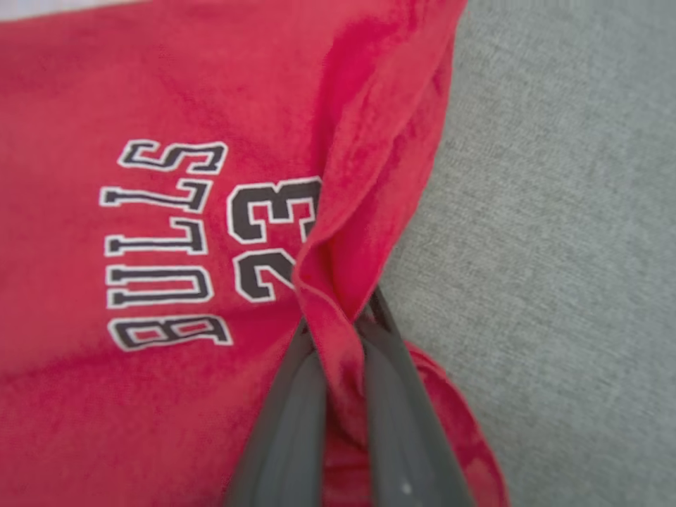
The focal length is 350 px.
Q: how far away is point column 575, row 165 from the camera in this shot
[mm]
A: 105 mm.
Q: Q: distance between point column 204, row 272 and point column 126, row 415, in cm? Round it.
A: 4 cm.
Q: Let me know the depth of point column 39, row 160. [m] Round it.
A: 0.09 m.
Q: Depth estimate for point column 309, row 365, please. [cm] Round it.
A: 7 cm.
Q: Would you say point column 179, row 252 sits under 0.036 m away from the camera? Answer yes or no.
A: No.
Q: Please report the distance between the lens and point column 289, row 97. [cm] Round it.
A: 10 cm.
